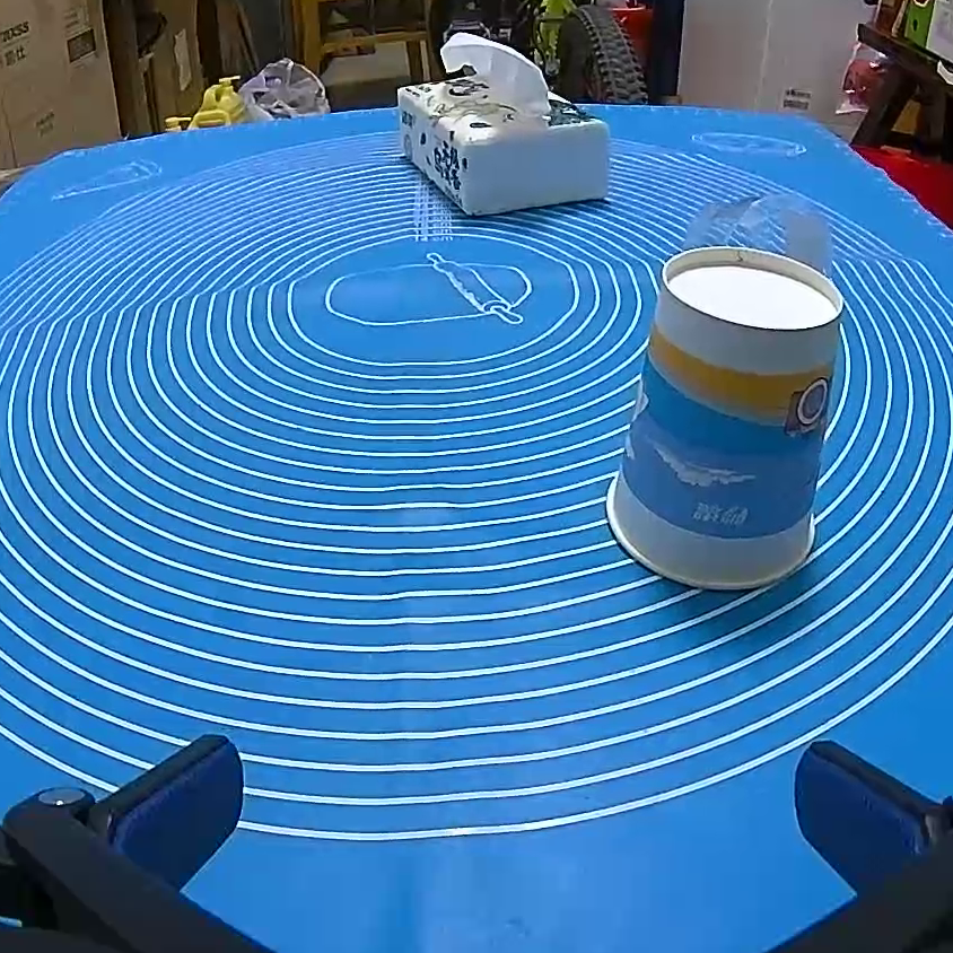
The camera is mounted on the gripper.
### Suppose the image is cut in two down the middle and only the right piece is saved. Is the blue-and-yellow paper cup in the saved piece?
yes

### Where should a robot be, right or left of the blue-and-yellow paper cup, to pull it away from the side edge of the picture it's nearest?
left

